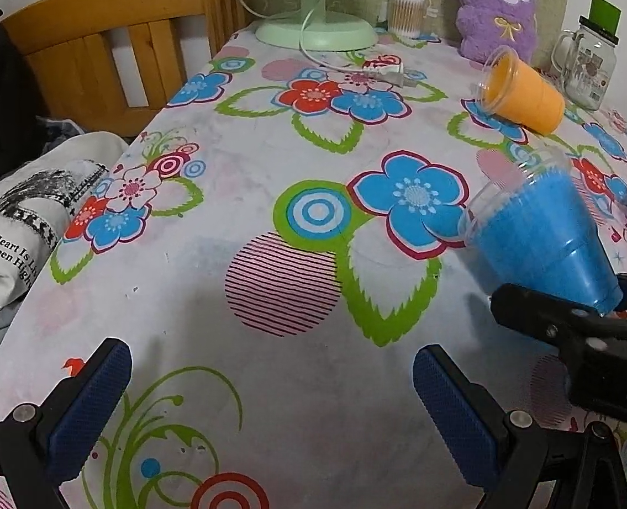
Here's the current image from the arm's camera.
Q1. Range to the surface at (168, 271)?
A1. 6.6 inches

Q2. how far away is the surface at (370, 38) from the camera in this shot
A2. 15.5 inches

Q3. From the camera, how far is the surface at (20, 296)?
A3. 10.2 inches

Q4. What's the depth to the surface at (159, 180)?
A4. 8.3 inches

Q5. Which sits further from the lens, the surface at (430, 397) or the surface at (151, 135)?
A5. The surface at (151, 135)

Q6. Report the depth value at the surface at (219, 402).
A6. 5.1 inches

